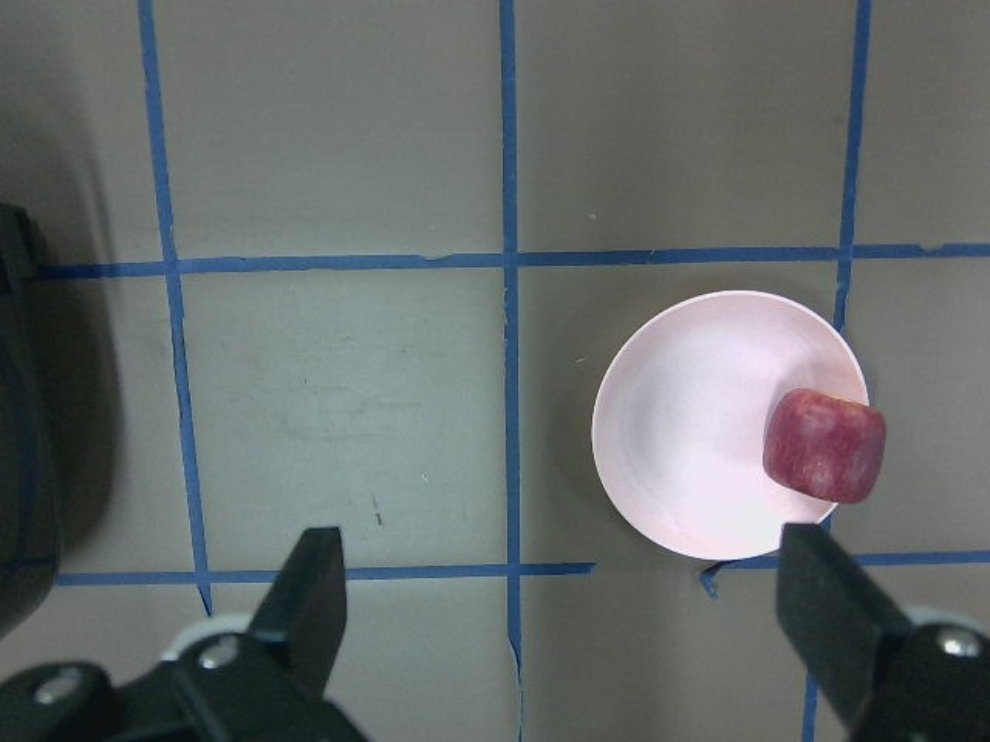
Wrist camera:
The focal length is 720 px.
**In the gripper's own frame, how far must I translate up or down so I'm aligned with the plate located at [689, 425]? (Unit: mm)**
down: 81

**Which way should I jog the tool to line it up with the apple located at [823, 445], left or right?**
right

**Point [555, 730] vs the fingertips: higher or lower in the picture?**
Lower

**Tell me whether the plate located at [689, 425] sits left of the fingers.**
No

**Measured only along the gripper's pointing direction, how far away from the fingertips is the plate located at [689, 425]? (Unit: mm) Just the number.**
371

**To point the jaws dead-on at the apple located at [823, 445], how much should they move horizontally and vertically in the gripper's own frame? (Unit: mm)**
right: 186, down: 75

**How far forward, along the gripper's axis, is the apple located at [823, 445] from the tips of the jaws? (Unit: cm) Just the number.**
31

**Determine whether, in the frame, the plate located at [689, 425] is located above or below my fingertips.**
Above

